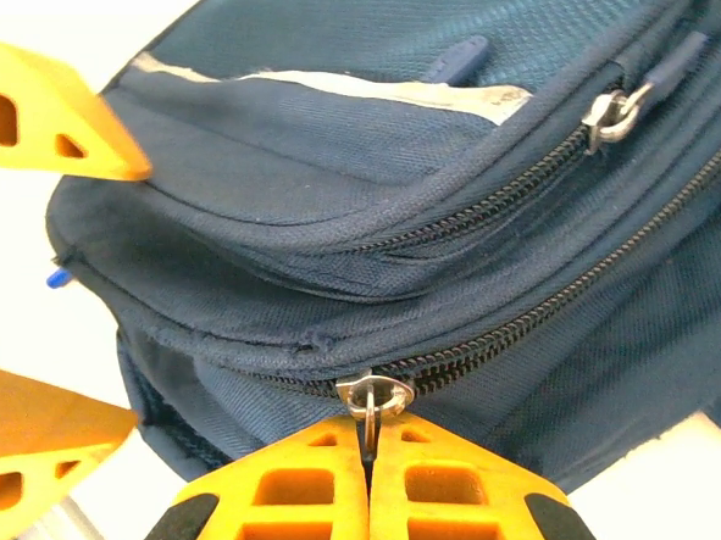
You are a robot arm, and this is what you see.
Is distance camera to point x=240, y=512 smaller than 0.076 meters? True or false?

true

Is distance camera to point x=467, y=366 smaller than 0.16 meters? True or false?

true

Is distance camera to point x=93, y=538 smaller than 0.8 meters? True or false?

true

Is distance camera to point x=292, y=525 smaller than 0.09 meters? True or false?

true

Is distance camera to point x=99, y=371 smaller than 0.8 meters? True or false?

true

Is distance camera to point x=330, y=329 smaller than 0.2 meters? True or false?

true

